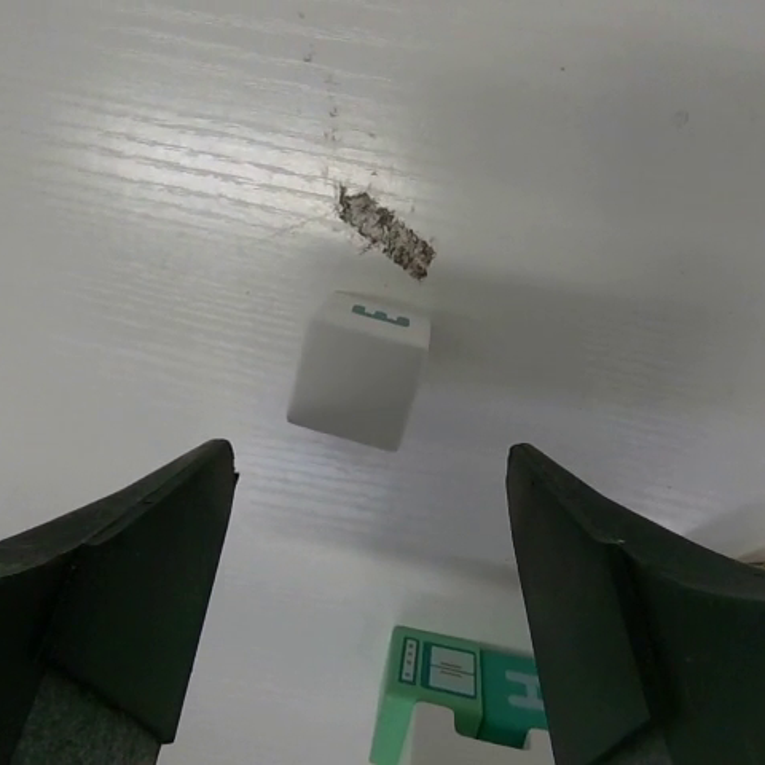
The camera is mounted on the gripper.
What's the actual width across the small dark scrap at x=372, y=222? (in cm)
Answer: 1.1 centimetres.
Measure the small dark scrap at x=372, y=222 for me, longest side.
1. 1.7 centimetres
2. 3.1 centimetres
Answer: 2
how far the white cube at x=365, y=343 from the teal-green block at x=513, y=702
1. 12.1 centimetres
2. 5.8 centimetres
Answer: 1
